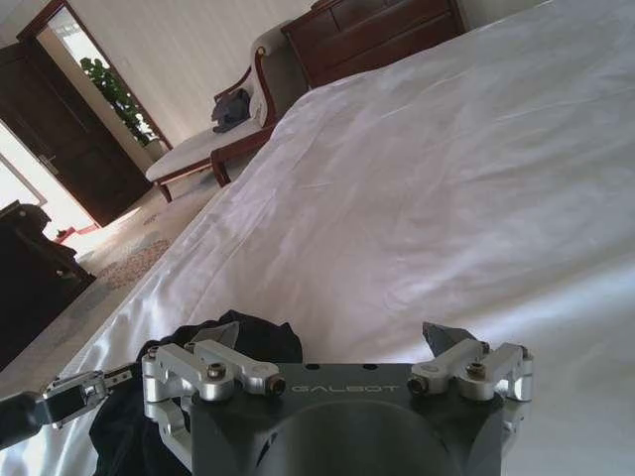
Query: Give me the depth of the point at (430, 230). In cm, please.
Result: 50.6 cm
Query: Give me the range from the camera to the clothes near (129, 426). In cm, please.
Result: 40.1 cm
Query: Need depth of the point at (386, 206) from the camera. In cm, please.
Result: 60.1 cm
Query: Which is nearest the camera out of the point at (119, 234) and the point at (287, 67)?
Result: the point at (287, 67)
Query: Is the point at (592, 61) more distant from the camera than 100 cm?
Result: no
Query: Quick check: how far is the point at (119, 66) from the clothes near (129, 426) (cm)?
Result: 458.8 cm
